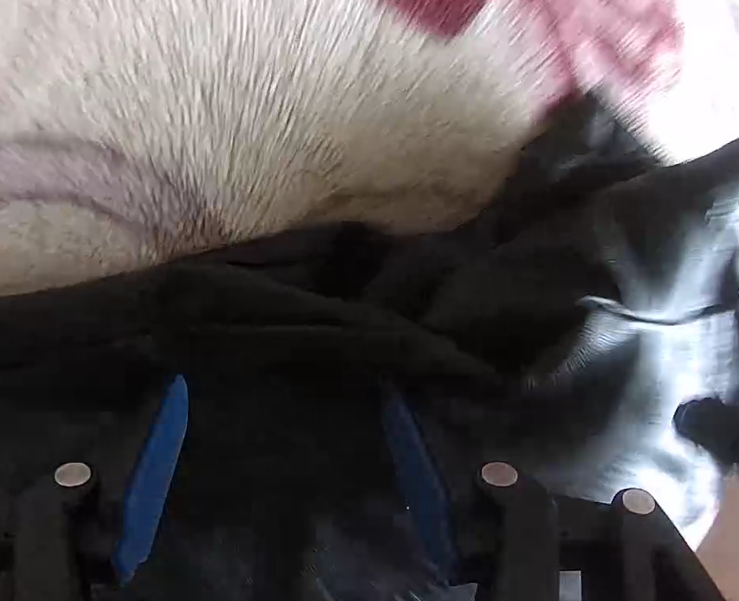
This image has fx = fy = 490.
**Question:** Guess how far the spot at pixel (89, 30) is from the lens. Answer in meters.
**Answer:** About 0.096 meters

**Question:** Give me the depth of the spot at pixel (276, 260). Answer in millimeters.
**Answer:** About 137 millimeters

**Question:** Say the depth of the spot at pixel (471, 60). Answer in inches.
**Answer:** About 5.8 inches

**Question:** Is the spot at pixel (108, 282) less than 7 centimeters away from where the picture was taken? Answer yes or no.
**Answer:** No

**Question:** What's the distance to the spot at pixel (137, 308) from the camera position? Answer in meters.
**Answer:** About 0.120 meters

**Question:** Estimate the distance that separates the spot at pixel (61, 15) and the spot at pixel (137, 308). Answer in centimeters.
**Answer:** About 8.1 centimeters

